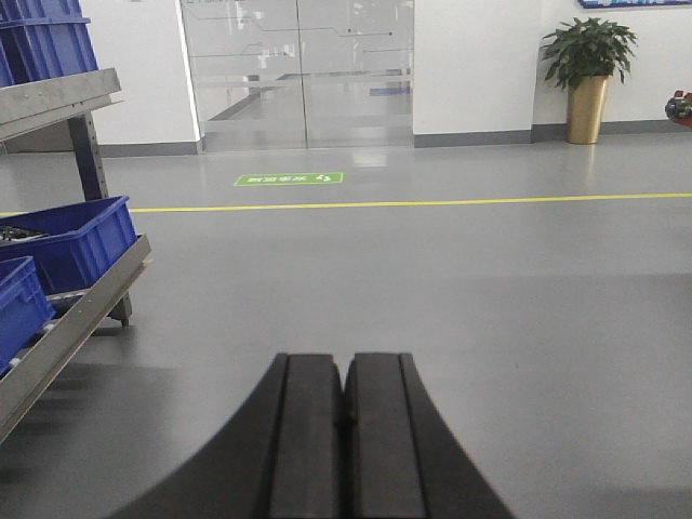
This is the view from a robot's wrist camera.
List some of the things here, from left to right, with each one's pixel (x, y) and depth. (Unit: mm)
1. metal shelf rack: [26, 108]; 1278 mm
2. blue plastic bin: [36, 49]; 1377 mm
3. blue plastic bin: [85, 239]; 1499 mm
4. green potted plant: [584, 55]; 3921 mm

